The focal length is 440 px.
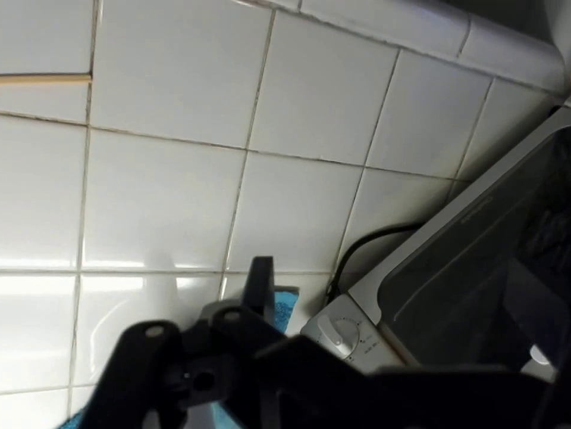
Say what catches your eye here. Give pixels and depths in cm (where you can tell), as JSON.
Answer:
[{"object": "door glass", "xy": [461, 262]}, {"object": "control knob", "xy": [337, 335], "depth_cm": 36.2}]

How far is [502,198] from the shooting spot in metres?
0.420

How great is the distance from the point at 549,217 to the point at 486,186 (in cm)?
11.1

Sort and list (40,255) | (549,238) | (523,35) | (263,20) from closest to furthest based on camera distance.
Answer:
(263,20)
(40,255)
(523,35)
(549,238)

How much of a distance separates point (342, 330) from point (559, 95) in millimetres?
322

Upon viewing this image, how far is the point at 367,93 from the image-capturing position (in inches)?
14.21

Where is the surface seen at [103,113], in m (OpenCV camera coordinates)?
(-0.122, -0.068, 0.303)

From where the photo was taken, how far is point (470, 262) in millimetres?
445

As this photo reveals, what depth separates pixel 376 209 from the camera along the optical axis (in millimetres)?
416

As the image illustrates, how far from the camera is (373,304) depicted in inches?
15.04

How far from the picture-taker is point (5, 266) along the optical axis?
0.326 meters

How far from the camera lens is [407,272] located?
0.412 meters

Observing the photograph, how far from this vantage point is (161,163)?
0.331 m

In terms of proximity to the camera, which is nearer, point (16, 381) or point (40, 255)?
point (40, 255)

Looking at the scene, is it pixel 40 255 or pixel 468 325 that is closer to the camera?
pixel 40 255

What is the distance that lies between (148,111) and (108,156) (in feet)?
0.140

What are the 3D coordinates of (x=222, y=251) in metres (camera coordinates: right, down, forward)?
(-0.054, 0.032, 0.380)

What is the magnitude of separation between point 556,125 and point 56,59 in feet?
1.370
